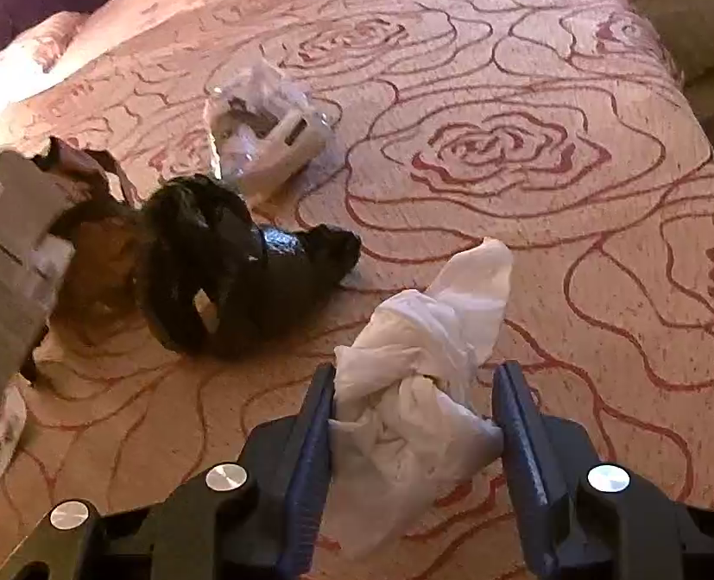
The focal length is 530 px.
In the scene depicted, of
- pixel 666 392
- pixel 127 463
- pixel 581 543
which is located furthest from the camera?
pixel 127 463

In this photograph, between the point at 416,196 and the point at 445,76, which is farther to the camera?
the point at 445,76

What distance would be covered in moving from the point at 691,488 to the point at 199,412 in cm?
15.8

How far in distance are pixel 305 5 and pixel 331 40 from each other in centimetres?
12.9

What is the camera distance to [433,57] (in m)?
0.275

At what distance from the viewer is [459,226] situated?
0.197 m

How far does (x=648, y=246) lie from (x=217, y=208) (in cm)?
14.8

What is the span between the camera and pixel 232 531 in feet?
0.243

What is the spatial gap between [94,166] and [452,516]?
0.649ft

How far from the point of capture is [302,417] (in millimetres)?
100

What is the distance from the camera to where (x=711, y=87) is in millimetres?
655

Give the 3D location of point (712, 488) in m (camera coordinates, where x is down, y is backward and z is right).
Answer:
(0.058, -0.116, 0.096)

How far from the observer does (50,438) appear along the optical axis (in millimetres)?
187

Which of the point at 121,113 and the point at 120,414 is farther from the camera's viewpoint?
the point at 121,113

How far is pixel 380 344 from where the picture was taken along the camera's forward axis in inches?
4.47

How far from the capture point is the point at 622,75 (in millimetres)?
226

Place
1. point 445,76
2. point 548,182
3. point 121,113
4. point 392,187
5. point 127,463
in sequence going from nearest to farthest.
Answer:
point 127,463, point 548,182, point 392,187, point 445,76, point 121,113

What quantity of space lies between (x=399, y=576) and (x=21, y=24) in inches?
62.75

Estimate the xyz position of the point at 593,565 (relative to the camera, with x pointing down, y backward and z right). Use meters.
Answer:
(0.040, -0.063, 0.032)

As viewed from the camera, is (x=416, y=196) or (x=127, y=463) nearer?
(x=127, y=463)

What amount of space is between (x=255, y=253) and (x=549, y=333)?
9.8 centimetres

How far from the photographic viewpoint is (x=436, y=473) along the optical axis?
10.0 cm

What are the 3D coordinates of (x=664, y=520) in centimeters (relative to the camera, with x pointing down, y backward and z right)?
(3.5, -6.3, 4.4)
